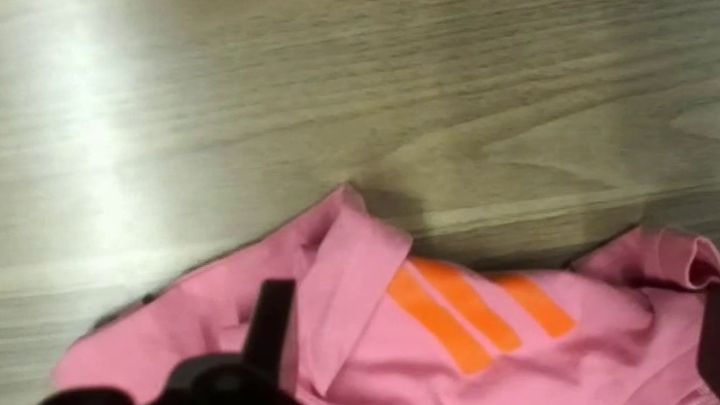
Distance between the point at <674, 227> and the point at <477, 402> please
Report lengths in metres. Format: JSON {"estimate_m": 0.102}
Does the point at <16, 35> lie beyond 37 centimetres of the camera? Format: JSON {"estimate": false}
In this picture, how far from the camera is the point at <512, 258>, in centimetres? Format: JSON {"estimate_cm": 29.4}
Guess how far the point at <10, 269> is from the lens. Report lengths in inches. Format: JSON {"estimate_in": 11.8}
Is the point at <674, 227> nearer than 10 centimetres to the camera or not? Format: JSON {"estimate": false}
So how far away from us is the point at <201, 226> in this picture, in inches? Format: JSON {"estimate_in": 11.6}
